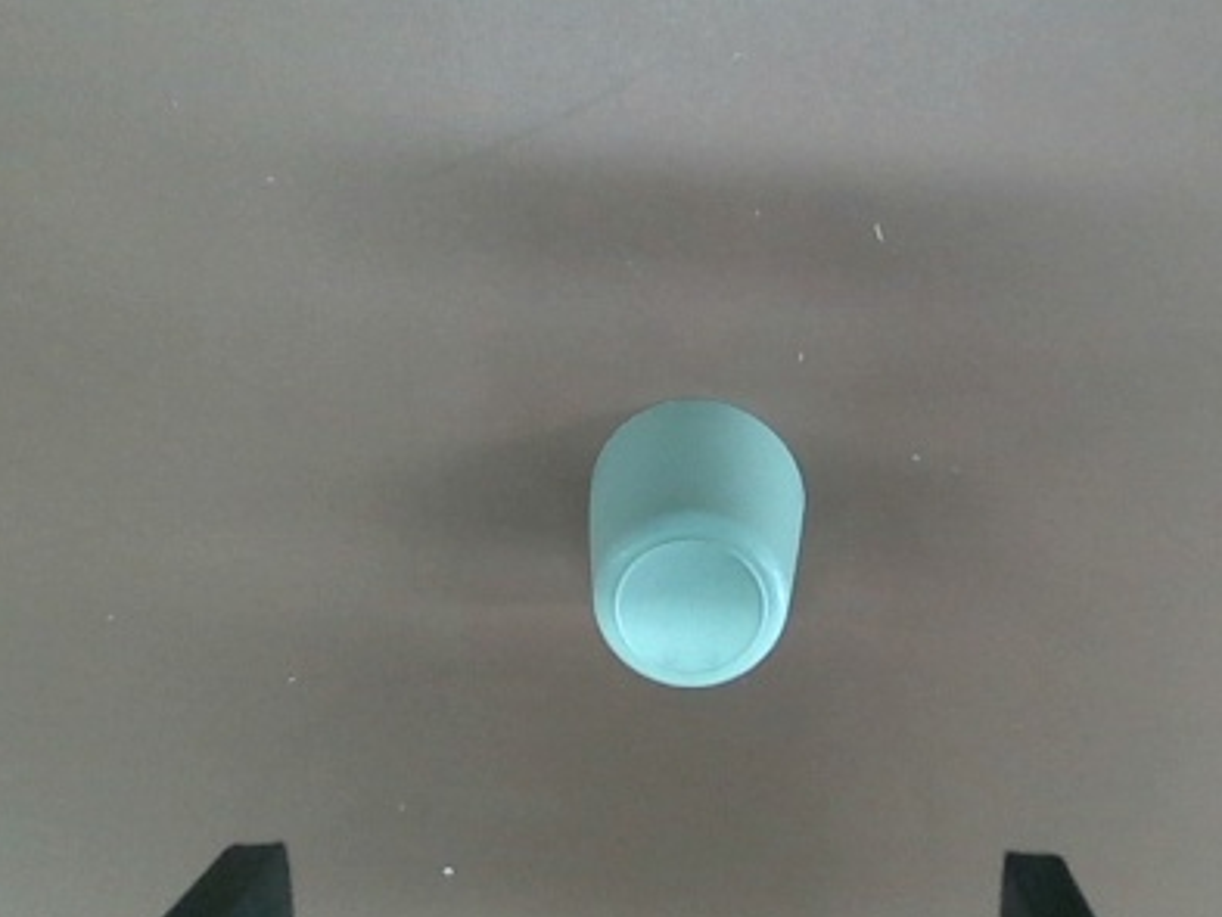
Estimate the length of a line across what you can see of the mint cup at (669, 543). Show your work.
Physical size ≈ 6.3 cm
Edges: (592, 543), (797, 543)
Size in the image = 797 − 592 = 205 px
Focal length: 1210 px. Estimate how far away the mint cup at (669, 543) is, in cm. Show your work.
Distance from the camera = focal length × physical size ÷ size in the image = 1210 × 6.3 ÷ 205 = 37.2 cm
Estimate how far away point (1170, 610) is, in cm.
43.8
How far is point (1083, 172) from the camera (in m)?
0.387
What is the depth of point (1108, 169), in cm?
38.7
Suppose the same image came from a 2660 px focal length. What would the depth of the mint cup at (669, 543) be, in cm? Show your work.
Distance from the camera = focal length × physical size ÷ size in the image = 2660 × 6.3 ÷ 205 = 81.7 cm
